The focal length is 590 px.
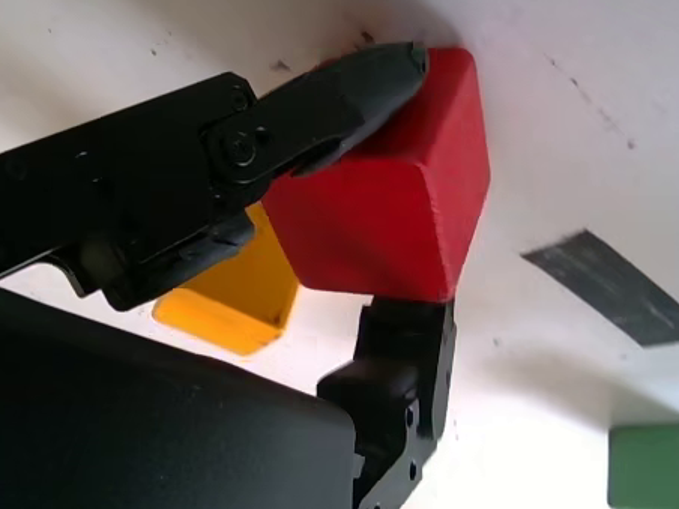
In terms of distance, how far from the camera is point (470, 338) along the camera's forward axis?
29.9 centimetres

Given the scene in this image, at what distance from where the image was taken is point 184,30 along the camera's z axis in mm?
180

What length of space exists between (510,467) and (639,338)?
0.216 m

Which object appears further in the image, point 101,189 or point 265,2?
point 265,2

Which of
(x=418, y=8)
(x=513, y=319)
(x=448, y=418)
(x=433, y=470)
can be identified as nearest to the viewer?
(x=418, y=8)

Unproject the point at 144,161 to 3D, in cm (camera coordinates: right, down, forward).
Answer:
(-2.8, -1.4, 8.4)

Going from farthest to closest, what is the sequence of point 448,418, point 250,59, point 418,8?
point 448,418 > point 250,59 > point 418,8

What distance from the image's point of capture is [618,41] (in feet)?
0.499

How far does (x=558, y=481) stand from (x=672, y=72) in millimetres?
365

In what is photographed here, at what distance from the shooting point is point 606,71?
6.30 inches

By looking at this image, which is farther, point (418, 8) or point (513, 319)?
point (513, 319)

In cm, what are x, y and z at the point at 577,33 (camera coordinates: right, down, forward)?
(6.0, -5.6, 15.3)

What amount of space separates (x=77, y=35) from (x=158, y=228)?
13.9 centimetres

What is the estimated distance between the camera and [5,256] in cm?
7.1

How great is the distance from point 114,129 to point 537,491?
1.581 ft

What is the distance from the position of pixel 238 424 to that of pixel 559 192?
0.529 feet

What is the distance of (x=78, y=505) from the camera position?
0.055 meters

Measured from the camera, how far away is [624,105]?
0.168m

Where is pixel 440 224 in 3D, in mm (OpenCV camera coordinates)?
(23, -7, 135)

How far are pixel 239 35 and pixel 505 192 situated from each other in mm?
103

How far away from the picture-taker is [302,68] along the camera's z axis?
0.598ft

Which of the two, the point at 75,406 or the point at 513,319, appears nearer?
the point at 75,406

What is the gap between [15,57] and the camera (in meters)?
0.207
